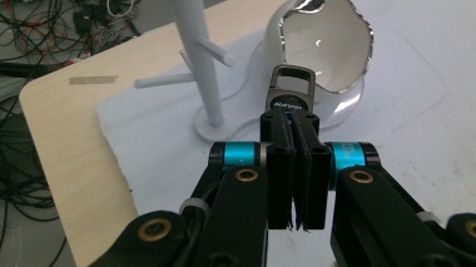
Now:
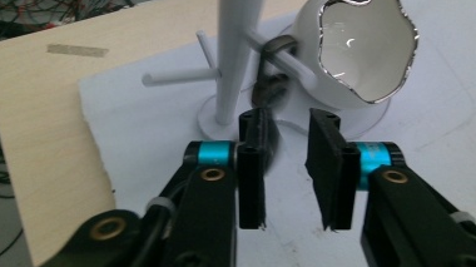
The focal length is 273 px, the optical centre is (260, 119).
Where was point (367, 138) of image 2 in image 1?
[345, 126]
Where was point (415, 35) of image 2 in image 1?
[370, 31]
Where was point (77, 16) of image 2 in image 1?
[92, 52]
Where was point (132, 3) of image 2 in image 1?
[139, 33]
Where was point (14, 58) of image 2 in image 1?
[45, 92]
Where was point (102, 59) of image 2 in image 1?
[113, 84]
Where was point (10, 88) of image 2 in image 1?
[44, 116]
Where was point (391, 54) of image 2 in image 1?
[355, 49]
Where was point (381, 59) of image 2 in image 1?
[348, 55]
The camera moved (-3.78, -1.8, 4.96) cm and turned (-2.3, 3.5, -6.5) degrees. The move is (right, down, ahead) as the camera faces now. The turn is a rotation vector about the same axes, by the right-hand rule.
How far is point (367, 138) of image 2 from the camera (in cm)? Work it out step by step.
Same point in image 1: (345, 126)
Lens distortion: small
With the camera's turn undone = (345, 126) rotated by (2.3, -3.5, 6.5) degrees = (326, 124)
Parallax in x = 326 - 367 = -41 px
Pixels from centre = 326 - 260 = 66 px
Depth = (focal length * move right - pixels from centre * move ahead) / parallax = (273 * (-3.78) - 66 * 4.96) / (-41) = (-1031.94 - 327.36) / (-41) = -1359.3 / (-41) = 33.2 cm
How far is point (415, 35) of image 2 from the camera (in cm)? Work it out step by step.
Same point in image 1: (370, 31)
Lens distortion: small
With the camera's turn undone = (370, 31) rotated by (2.3, -3.5, 6.5) degrees = (362, 33)
Parallax in x = 362 - 415 = -53 px
Pixels from centre = 362 - 260 = 102 px
Depth = (focal length * move right - pixels from centre * move ahead) / parallax = (273 * (-3.78) - 102 * 4.96) / (-53) = (-1031.94 - 505.92) / (-53) = -1537.86 / (-53) = 29.0 cm
